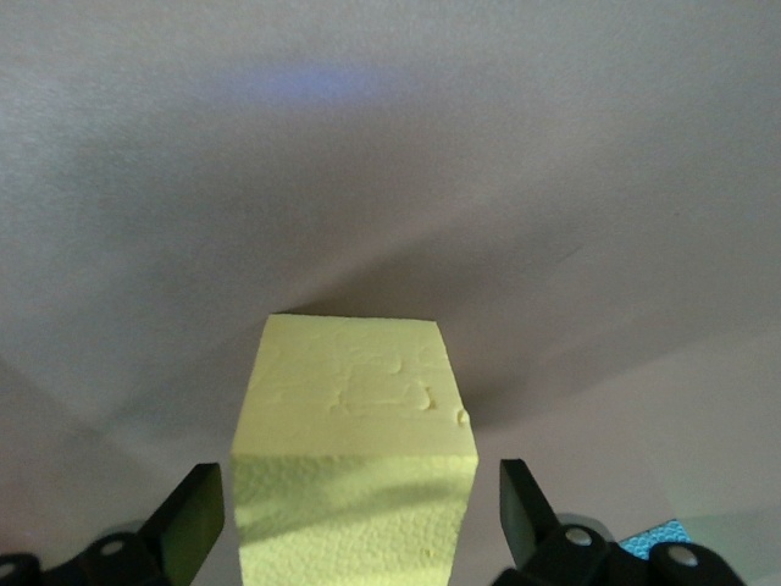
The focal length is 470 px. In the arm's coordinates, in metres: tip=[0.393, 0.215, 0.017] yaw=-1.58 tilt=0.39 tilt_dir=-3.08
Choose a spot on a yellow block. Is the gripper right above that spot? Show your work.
Yellow block: pixel (355, 404)
Spot straight below the gripper: (362, 466)
Gap right in the picture ≈ 0.000 m
Gap up in the picture ≈ 0.045 m
Picture right, in the arm's axes = (cos(yaw), sin(yaw)) = (cos(-1.58), sin(-1.58)) = (-0.009, -1.000)
Picture up, in the arm's axes = (-sin(yaw), cos(yaw)) = (1.000, -0.009)
Move = gap right * picture right + gap up * picture up = 0.000 * (-0.009, -1.000) + 0.045 * (1.000, -0.009) = (0.045, 0.000) m
Goal = tip + move = (0.393, 0.215) + (0.045, 0.000) = (0.438, 0.215) m
Distance to move = sqrt(0.045^2 + 0.000^2) = 0.045 m
Lined up (within 0.02 m)? 0.045 >= 0.02, so no
